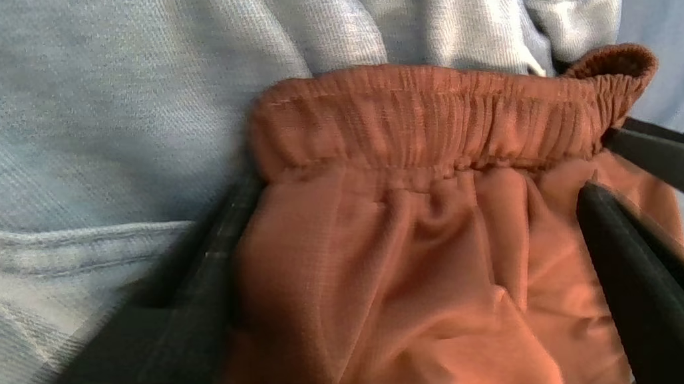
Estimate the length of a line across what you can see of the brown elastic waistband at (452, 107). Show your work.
Real span ≈ 3.4 cm
Edge pixels: (449, 68), (457, 170)
Span in the image = √((457 − 449)² + (170 − 68)²) = 102 px
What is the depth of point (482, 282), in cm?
13.1
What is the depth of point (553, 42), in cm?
20.7
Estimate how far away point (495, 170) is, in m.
0.15
